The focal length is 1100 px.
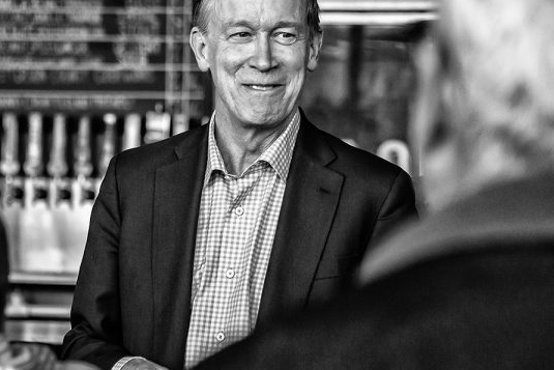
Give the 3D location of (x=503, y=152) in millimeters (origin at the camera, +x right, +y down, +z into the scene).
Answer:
(163, -23, 798)

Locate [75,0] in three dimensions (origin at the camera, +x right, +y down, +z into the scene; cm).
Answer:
(-81, -74, 437)

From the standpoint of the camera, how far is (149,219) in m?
2.08

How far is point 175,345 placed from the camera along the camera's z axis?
1998mm

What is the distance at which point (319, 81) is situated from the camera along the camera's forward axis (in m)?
4.36

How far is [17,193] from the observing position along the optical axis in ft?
13.8

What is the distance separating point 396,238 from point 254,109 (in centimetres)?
131

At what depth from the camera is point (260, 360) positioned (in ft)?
2.42

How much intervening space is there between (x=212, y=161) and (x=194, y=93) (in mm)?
2225

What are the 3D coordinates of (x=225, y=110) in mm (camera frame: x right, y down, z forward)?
(-100, -145, 2135)

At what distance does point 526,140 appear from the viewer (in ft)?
2.59

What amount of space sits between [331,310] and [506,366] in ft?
0.39

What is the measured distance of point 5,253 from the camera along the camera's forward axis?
4.30 ft

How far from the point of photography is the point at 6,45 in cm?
438

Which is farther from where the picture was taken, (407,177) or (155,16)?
(155,16)

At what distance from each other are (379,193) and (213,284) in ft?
1.16

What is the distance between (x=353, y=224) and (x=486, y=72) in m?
1.27

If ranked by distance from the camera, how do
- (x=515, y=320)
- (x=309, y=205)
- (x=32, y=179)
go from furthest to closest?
(x=32, y=179)
(x=309, y=205)
(x=515, y=320)

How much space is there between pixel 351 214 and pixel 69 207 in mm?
2319

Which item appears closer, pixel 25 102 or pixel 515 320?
pixel 515 320

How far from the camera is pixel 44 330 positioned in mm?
4178

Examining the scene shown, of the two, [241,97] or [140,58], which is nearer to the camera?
[241,97]

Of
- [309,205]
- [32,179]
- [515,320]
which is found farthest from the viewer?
[32,179]
